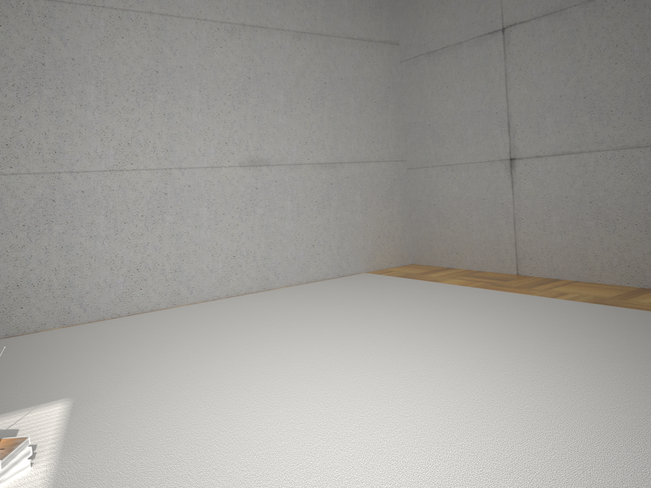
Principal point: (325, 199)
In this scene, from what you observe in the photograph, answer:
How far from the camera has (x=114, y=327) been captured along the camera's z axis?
4183 mm

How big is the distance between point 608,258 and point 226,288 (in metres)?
3.26

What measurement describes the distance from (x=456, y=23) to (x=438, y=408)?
4.37 meters

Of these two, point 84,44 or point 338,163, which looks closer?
point 84,44

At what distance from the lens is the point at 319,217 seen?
570 cm

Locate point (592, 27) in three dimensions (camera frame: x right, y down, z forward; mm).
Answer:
(2166, -1390, 4553)

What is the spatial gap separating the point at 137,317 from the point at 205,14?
269cm

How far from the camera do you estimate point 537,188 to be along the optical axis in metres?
5.06

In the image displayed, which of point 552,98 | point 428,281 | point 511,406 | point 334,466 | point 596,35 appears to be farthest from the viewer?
point 428,281

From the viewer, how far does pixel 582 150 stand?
4.69 meters

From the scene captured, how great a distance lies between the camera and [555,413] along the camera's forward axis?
2.19 metres

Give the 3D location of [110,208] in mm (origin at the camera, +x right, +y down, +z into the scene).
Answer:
(-1728, 78, 4525)

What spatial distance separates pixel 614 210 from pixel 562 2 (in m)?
1.80

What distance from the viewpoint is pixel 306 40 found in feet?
18.6

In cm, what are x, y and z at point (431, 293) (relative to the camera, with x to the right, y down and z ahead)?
(88, 79, 466)

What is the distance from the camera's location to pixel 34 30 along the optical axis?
167 inches

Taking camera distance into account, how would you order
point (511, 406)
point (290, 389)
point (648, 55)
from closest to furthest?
point (511, 406) → point (290, 389) → point (648, 55)

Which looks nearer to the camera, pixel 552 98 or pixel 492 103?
pixel 552 98

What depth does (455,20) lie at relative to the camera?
570 centimetres

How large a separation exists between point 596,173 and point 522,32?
1443 mm

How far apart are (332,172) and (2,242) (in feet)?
9.94

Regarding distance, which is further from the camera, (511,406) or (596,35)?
(596,35)

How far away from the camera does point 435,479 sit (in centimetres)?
176
